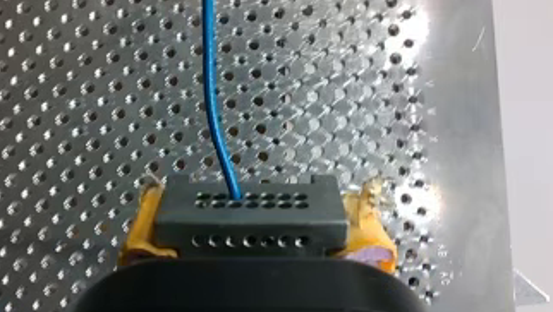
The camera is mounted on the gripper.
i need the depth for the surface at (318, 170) About 374 millimetres
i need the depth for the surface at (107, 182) About 364 millimetres
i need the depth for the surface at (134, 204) About 365 millimetres
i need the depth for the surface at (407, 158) About 377 millimetres
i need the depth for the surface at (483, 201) About 379 millimetres
